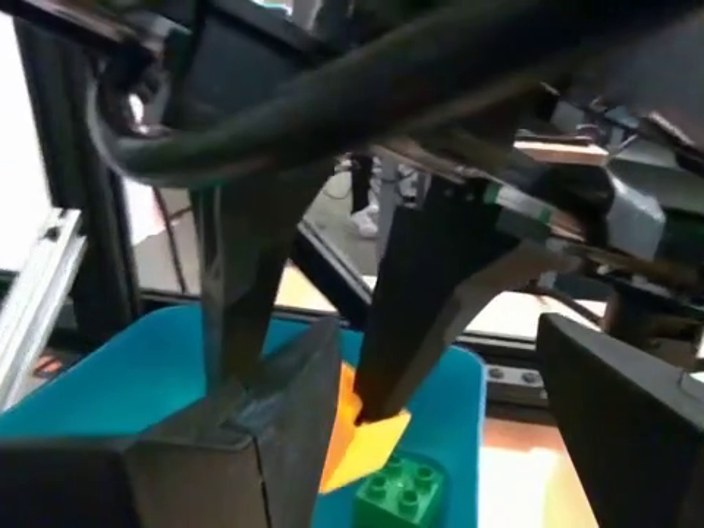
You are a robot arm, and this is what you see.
Q: How big is the depth gap between point <198, 335> and point <404, 361> (m)? No need to be exact.
A: Around 0.15 m, I think.
Q: What's the camera's distance to point <390, 418> (m)? No need to be exact.
A: I'd say 0.14 m.
Q: Kindly provide the distance between point <390, 418> and point <404, 361>. I need it in m. No need to be exact.
A: I'd say 0.02 m.
Q: What distance separates point <474, 365> from the camera (m)? No need to be exact.
A: It's about 0.23 m away.
Q: What's the range from the camera to point <219, 100> (m)? No need to be exact.
A: I'd estimate 0.08 m.
Q: Can you tell how far point <588, 497> is from the camera (m)? No need to be exact.
A: The depth is 0.08 m.
Q: is point <33, 373> closer than 0.43 m to the camera
True or false?
A: true
Q: Estimate the true distance between point <219, 100> and point <588, 497>. I need it in m. No need to be exact.
A: Estimated: 0.10 m.
